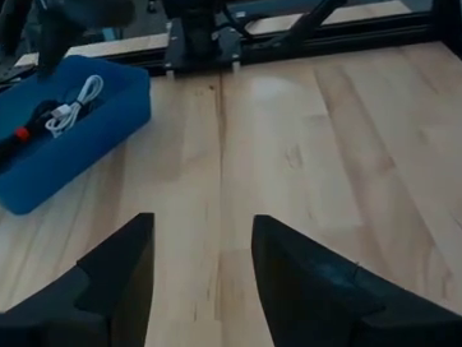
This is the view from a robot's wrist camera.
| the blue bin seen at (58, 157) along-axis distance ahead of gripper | 36 cm |
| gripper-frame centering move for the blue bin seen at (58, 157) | 15 cm left and 10 cm down |
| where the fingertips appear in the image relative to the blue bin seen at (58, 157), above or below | below |
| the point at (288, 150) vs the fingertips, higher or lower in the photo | higher |
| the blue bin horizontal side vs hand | left |
